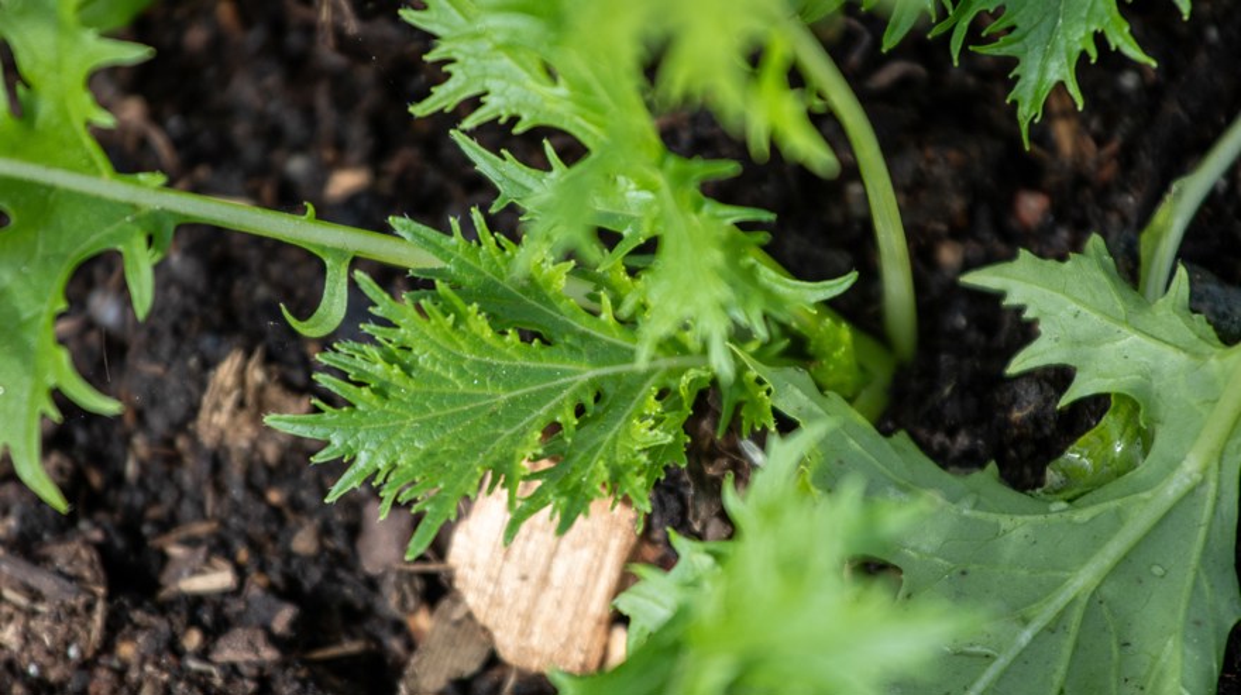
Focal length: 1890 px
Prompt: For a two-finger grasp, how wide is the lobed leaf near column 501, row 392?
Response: 3 cm

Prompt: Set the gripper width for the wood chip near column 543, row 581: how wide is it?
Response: 2 cm

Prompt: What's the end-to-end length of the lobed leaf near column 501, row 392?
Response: 6 cm

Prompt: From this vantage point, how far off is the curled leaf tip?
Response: 22 cm

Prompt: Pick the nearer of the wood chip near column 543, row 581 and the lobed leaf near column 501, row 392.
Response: the lobed leaf

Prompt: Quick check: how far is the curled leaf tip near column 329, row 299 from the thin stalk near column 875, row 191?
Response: 7 cm

